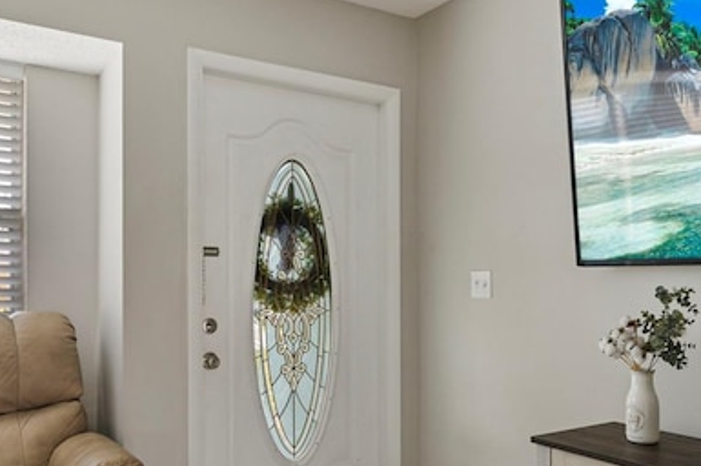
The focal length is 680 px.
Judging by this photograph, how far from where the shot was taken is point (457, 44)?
10.6 ft

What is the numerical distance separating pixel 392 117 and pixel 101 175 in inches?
54.3

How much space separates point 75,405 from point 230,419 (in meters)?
0.66

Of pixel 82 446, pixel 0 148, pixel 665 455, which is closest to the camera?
pixel 665 455

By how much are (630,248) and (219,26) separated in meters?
1.86

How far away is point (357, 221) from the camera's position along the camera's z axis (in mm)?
3303

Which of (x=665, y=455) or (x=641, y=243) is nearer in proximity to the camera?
(x=665, y=455)

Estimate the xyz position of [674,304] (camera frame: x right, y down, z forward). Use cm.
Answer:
(110, 25, 229)

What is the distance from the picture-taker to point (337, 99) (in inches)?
130

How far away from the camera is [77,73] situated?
3.01 m

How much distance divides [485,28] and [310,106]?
33.4 inches

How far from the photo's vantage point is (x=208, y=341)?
113 inches

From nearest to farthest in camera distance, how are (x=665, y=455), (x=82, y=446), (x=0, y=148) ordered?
(x=665, y=455) → (x=82, y=446) → (x=0, y=148)

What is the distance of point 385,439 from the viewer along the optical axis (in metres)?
3.26

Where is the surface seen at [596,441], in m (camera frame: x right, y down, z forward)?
(0.76, 0.64, 2.04)

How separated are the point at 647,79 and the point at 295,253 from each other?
1603mm

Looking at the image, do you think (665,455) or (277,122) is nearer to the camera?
(665,455)

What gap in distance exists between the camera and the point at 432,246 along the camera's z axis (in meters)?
3.31

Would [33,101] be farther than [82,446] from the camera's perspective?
Yes

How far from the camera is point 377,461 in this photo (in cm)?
326

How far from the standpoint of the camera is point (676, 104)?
2226mm

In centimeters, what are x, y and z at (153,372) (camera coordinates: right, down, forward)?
(-78, 55, 265)

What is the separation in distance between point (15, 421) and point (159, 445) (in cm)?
53
